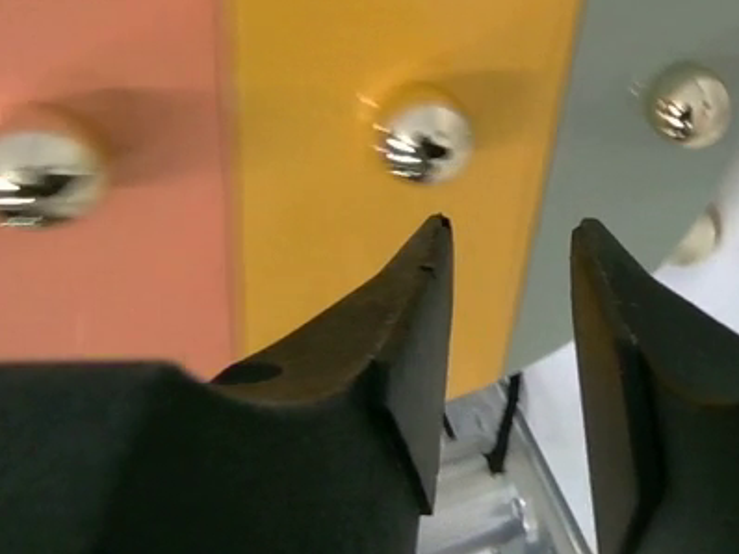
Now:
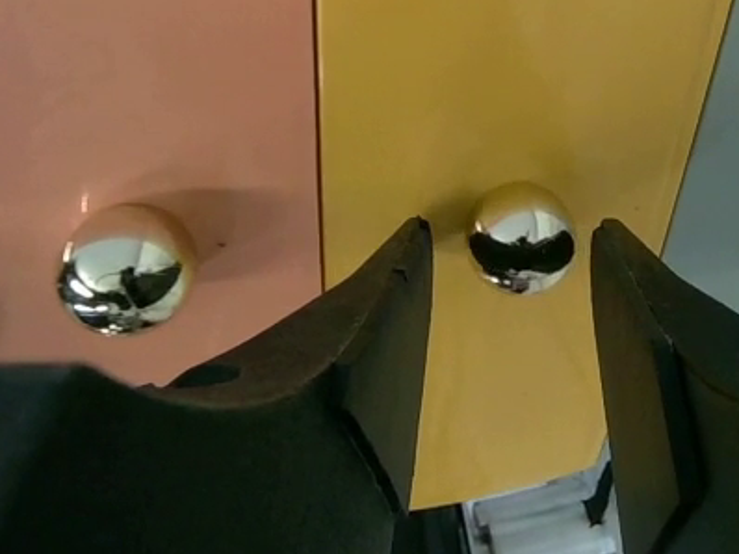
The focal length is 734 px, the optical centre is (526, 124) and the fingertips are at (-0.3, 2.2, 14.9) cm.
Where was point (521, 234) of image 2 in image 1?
[421, 126]
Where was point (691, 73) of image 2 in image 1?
[565, 2]
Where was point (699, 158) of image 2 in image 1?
[578, 71]
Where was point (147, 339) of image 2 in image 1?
[64, 234]
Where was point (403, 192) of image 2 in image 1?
[309, 93]
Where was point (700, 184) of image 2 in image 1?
[582, 94]
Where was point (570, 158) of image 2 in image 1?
[463, 63]
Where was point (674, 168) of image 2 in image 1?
[559, 78]
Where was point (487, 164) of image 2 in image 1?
[383, 68]
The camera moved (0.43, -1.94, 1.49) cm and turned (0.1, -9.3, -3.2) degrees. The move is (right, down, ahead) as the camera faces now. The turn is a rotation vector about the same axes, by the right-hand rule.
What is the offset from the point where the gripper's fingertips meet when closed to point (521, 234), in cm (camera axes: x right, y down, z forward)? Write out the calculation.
Match in image 1: (421, 126)
Lens distortion: small
With the camera's turn undone = (421, 126) rotated by (-0.1, 9.3, 3.2) degrees = (541, 125)
Parallax in y = 125 - 234 = -109 px
Pixels from centre = 125 - 124 = 1 px
Depth = (focal length * move down - pixels from centre * move ahead) / parallax = (734 * (-1.94) - 1 * 1.49) / (-109) = (-1423.96 - 1.49) / (-109) = -1425.45 / (-109) = 13.1 cm
Right of the camera = (x - centre x) * depth / focal length = (521 - 526) * 13.1 / 734 = -0.1 cm
Down from the camera = (y - centre y) * depth / focal length = (234 - 124) * 13.1 / 734 = 2.0 cm
From the fingertips = (right, down, depth) - fingertips = (-0.1, 2.0, 13.1) - (-0.3, 2.2, 14.9) = (0.2, -0.2, -1.8) cm
Would the fingertips close on that exact spot? maybe
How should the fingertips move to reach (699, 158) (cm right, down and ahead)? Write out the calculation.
Match in image 1: (578, 71)
Lens distortion: small
With the camera's turn undone = (578, 71) rotated by (-0.1, 9.3, 3.2) degrees = (703, 77)
Parallax in y = 77 - 158 = -81 px
Pixels from centre = 77 - 124 = -47 px
Depth = (focal length * move down - pixels from centre * move ahead) / parallax = (734 * (-1.94) - (-47) * 1.49) / (-81) = (-1423.96 - (-70.03)) / (-81) = -1353.93 / (-81) = 16.7 cm
Right of the camera = (x - centre x) * depth / focal length = (699 - 526) * 16.7 / 734 = 3.9 cm
Down from the camera = (y - centre y) * depth / focal length = (158 - 124) * 16.7 / 734 = 0.8 cm
From the fingertips = (right, down, depth) - fingertips = (3.9, 0.8, 16.7) - (-0.3, 2.2, 14.9) = (4.2, -1.4, 1.8) cm
Would the fingertips close on that exact spot? no
